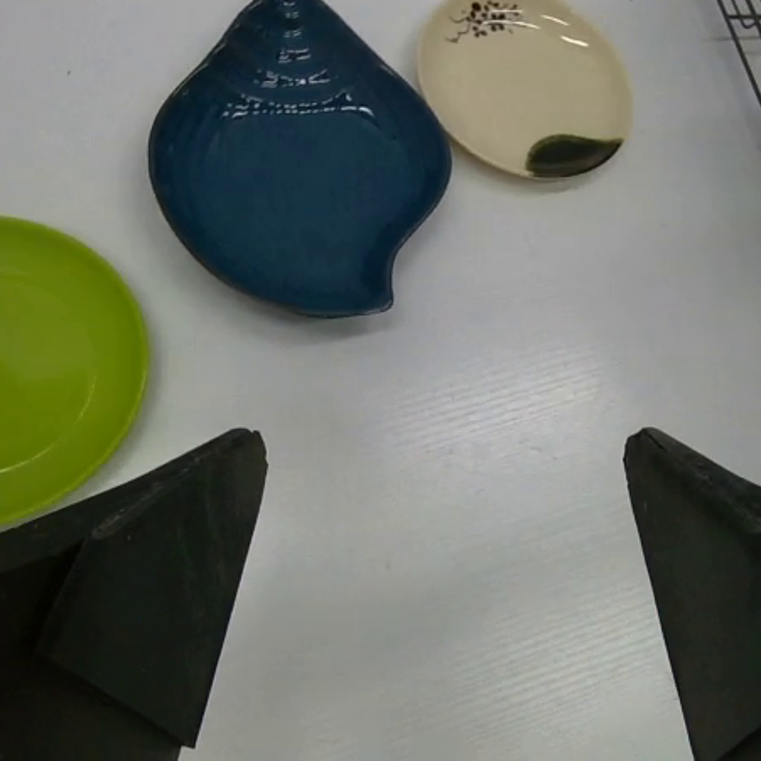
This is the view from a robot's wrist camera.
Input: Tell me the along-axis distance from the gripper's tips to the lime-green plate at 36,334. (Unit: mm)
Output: 134
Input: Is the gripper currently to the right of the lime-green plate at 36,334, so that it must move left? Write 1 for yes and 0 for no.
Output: 1
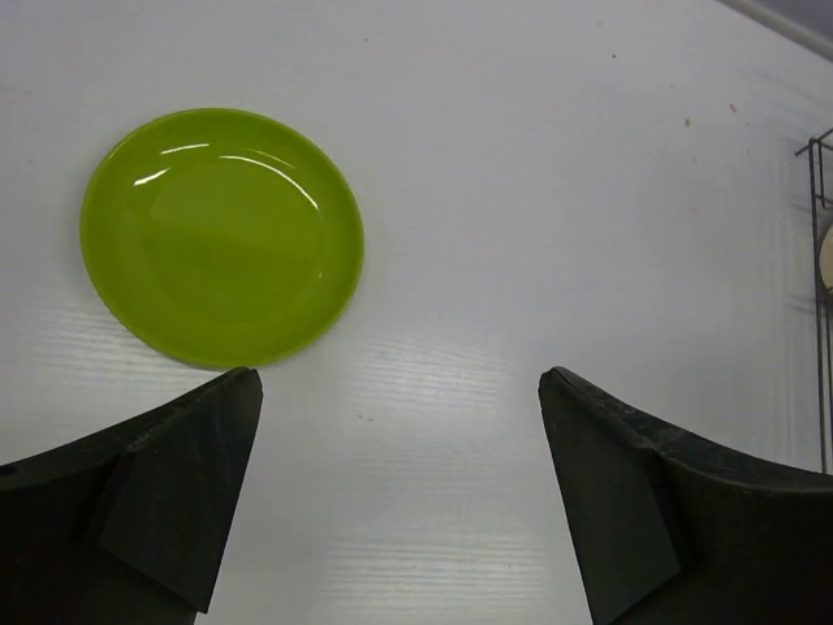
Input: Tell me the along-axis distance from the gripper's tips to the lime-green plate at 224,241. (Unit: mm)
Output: 141
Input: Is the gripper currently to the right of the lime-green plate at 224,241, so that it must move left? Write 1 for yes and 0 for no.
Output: 1
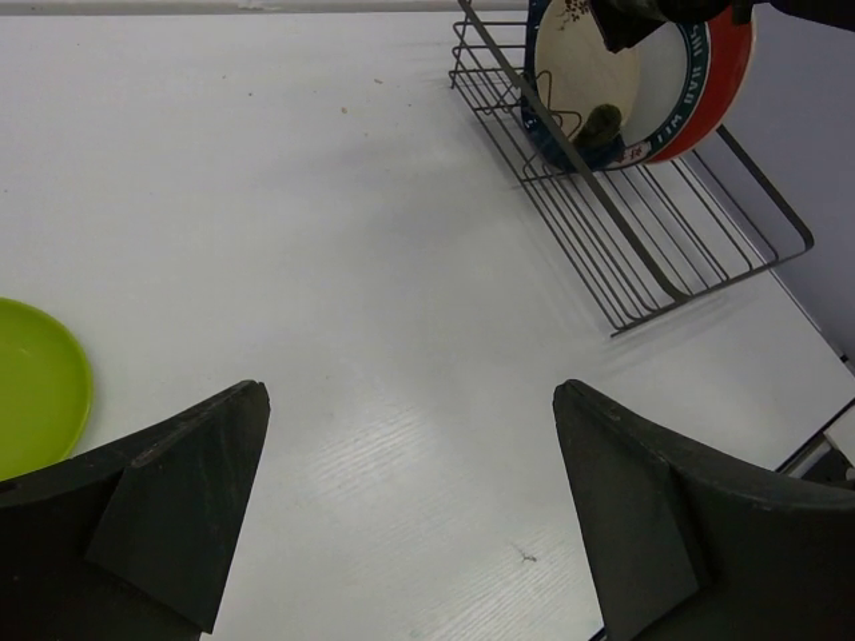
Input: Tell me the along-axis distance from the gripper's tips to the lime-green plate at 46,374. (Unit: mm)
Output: 112
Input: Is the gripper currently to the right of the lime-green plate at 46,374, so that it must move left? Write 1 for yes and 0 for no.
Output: 1
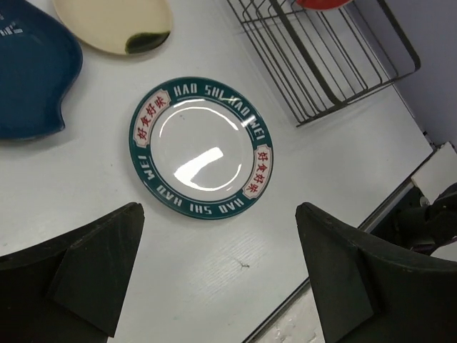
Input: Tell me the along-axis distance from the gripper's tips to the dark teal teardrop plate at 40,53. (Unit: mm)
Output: 227
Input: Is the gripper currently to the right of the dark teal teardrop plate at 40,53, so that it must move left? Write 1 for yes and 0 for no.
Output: 1
